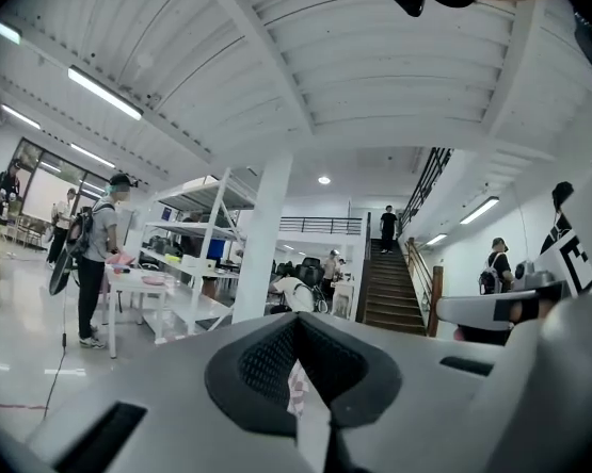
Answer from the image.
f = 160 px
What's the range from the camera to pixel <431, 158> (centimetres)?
272.3cm
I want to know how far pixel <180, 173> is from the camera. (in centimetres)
305.6cm
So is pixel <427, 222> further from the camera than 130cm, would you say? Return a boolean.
true
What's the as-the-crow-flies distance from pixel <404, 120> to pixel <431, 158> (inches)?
93.6in
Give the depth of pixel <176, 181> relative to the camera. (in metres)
3.125m
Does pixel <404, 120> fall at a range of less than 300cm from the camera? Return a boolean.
true
